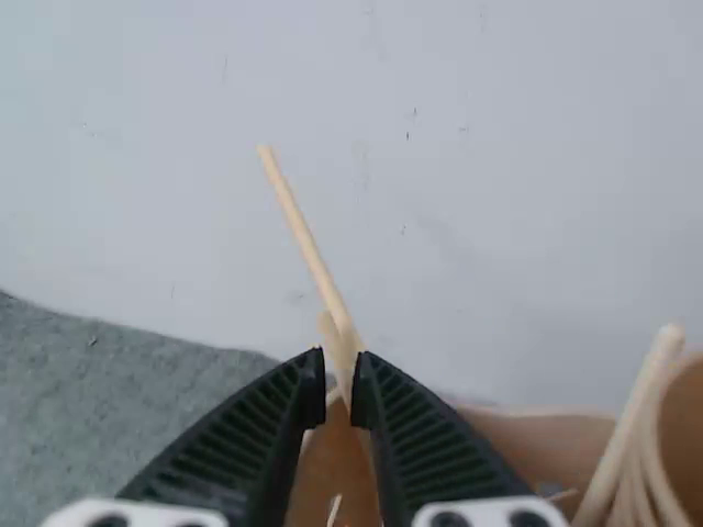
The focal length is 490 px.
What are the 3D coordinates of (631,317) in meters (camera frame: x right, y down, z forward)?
(0.161, 0.032, 0.298)

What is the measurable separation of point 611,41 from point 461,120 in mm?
80

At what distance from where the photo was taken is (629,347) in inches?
12.13

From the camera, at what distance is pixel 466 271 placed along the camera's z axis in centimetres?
33.1

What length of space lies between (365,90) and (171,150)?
0.163 meters

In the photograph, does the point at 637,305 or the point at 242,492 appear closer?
the point at 242,492

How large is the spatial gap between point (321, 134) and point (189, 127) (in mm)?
100

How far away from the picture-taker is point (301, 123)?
316mm

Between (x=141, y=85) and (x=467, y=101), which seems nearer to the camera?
(x=467, y=101)

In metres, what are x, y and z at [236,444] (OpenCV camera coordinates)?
(-0.023, 0.033, 0.090)

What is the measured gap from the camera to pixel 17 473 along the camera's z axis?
32.4 cm

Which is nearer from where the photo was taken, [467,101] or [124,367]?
[467,101]

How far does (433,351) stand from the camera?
369 mm

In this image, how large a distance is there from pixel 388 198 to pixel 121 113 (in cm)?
20.3

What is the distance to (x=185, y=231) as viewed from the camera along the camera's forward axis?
405 millimetres

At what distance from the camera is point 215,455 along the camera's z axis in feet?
0.283

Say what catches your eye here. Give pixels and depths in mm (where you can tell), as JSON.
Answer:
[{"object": "held stick", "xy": [299, 225]}, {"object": "white wall", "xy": [461, 132], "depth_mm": 283}]

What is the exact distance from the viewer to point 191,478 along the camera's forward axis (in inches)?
3.17
